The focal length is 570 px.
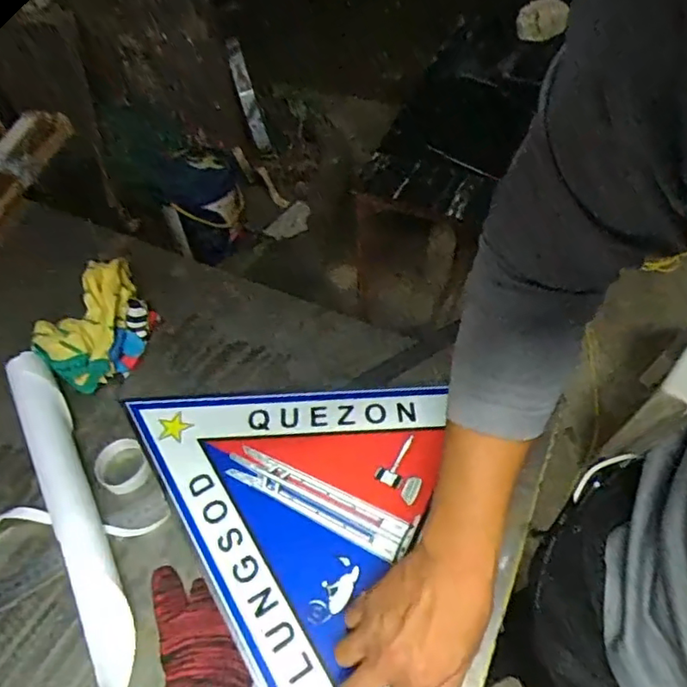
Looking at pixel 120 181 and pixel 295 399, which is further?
pixel 120 181

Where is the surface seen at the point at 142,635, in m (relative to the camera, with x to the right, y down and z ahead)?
(-0.195, 0.283, 0.552)

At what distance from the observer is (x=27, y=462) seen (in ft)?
2.112

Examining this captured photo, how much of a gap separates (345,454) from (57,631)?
329 mm

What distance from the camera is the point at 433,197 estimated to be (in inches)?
49.70

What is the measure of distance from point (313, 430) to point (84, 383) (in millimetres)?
293

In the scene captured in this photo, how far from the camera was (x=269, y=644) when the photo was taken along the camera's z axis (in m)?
0.485

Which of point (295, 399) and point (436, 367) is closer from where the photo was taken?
point (295, 399)

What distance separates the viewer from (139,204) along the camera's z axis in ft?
4.456

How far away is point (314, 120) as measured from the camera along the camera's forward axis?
1968mm

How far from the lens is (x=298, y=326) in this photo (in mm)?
722

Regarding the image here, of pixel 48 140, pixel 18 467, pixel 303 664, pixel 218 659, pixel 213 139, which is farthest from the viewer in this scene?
pixel 213 139

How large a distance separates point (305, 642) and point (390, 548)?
0.354 feet

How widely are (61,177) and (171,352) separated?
1.577ft

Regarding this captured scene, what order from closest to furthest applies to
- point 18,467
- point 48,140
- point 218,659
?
point 218,659 < point 18,467 < point 48,140

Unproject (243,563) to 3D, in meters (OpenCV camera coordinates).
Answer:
(-0.092, 0.202, 0.522)

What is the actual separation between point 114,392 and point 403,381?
35.5 centimetres

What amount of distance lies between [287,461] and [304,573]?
109mm

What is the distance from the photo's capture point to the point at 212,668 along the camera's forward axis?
52.1 centimetres

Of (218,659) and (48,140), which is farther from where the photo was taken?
(48,140)

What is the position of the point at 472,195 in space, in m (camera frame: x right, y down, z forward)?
(0.256, -0.294, 1.132)

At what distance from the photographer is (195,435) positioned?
0.594m

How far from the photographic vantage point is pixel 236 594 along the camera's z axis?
0.508 meters
